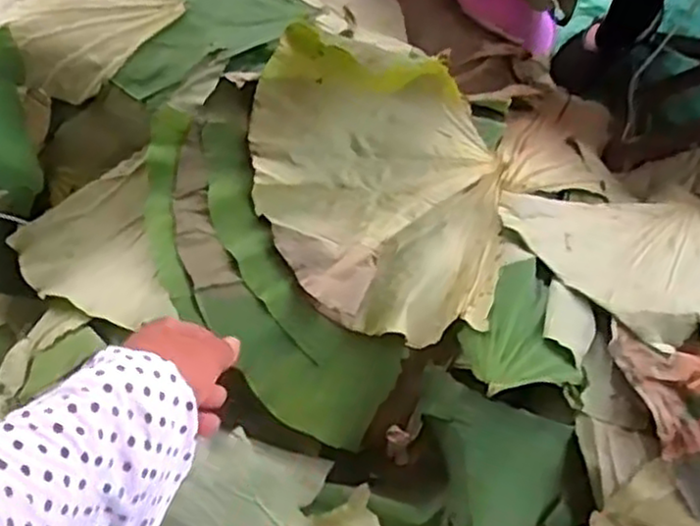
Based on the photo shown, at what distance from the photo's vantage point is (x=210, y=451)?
720 millimetres

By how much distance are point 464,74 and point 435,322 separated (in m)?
0.336

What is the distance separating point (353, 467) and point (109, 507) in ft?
1.379

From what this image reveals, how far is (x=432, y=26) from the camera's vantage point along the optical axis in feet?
3.245

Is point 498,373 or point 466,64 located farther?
point 466,64

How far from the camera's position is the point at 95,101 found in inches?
32.88

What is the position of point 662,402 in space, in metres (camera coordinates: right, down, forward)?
(0.290, 0.130, 0.679)

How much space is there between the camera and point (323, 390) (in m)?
0.741

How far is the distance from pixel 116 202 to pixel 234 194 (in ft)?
0.475

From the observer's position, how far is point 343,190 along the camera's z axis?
0.797 metres

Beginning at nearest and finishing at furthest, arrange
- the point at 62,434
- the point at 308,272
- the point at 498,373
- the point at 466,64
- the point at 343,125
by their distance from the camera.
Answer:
the point at 62,434, the point at 498,373, the point at 308,272, the point at 343,125, the point at 466,64

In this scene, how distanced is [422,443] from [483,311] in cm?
15.4

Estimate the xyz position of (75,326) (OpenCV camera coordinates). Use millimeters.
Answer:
(-261, 60, 697)

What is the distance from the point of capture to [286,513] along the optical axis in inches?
28.67

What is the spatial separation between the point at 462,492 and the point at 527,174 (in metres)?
0.393

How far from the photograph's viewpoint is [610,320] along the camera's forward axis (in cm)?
72.1

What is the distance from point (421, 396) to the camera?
734 mm

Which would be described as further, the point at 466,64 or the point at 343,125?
the point at 466,64

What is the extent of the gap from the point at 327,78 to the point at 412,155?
12.7 cm

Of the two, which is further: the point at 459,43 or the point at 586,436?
the point at 459,43

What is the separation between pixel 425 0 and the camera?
1000 millimetres

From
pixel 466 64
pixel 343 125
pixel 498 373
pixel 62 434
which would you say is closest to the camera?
pixel 62 434

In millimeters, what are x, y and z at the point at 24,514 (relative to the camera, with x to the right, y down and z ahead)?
(-145, 112, 326)
